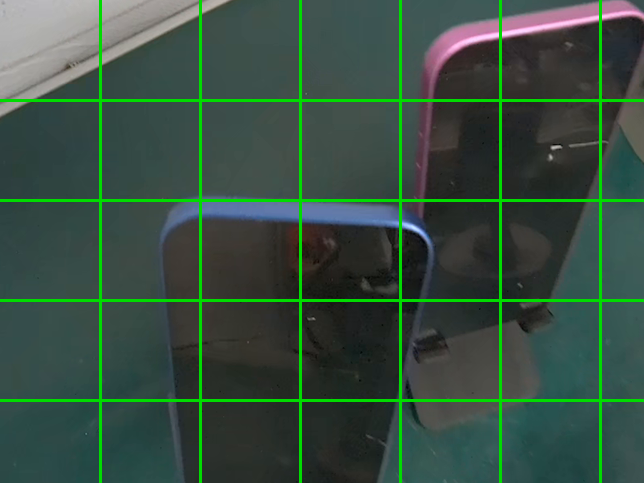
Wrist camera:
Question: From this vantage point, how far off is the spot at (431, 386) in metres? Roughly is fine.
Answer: 0.29m.

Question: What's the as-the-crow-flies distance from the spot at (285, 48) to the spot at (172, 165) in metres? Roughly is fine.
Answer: 0.10m.

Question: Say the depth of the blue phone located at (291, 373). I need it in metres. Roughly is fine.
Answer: 0.17m.

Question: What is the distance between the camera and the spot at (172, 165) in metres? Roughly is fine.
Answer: 0.33m.

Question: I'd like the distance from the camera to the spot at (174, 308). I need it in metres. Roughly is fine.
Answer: 0.15m.

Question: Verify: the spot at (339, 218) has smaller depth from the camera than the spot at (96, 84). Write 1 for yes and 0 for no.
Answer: 1

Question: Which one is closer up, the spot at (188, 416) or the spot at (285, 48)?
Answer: The spot at (188, 416).

